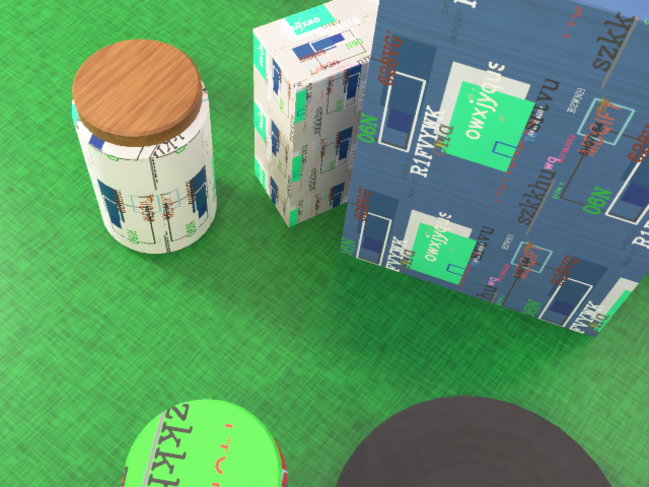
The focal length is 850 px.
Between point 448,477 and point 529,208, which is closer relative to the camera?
point 529,208

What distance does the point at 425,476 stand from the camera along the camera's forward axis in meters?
0.56

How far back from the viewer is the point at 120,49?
55.5cm

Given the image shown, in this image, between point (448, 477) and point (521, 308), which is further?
point (521, 308)

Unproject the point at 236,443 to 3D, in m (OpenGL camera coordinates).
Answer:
(-0.046, -0.105, -0.442)

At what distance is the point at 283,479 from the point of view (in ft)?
1.48

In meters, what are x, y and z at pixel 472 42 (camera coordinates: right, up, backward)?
(0.076, 0.104, -0.437)

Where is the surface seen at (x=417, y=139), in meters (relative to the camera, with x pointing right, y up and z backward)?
(0.056, 0.063, -0.514)

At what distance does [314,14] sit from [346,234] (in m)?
0.16

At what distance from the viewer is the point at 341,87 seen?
54.8cm

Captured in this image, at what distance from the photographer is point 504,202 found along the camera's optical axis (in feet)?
1.76

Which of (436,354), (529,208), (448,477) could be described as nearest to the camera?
(529,208)

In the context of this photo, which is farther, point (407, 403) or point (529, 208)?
point (407, 403)

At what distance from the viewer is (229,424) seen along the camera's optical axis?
0.45 meters

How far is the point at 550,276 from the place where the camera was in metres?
0.58

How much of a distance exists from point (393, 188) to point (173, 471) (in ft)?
0.77

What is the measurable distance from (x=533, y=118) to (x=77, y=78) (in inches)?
11.22

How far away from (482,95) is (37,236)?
36.3 centimetres

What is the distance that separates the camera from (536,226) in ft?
1.79

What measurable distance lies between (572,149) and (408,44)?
0.11 m

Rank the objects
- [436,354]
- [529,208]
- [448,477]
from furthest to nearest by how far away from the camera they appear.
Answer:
[436,354] → [448,477] → [529,208]

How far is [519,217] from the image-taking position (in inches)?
21.37

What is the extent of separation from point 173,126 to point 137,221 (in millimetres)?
100
